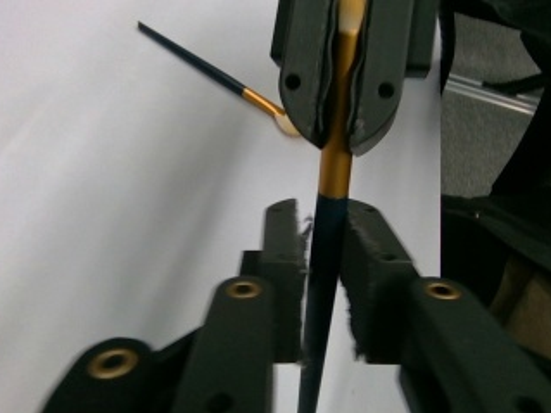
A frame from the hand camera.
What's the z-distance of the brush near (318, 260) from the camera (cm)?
Roughly 9.2 cm

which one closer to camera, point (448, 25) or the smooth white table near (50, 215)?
The smooth white table near (50, 215)

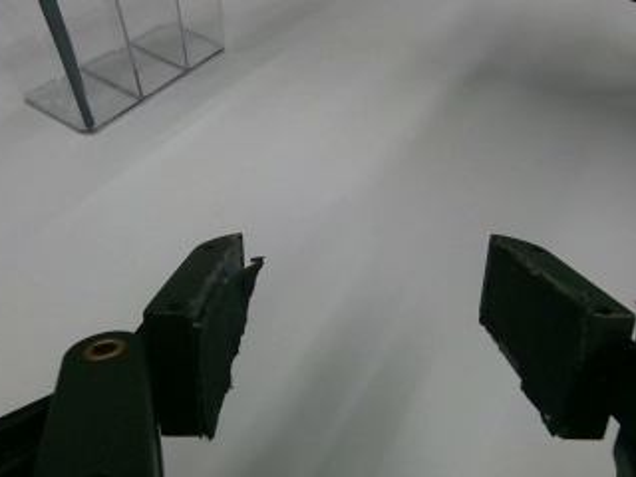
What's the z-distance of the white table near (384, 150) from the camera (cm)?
Roughly 27.0 cm

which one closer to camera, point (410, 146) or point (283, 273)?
Point (283, 273)

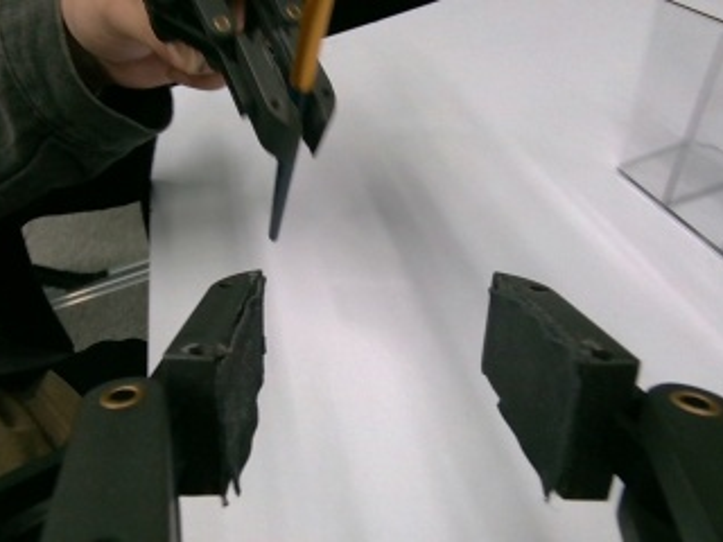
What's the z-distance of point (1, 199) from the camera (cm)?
Roughly 29.6 cm

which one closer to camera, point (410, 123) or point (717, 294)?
Point (717, 294)

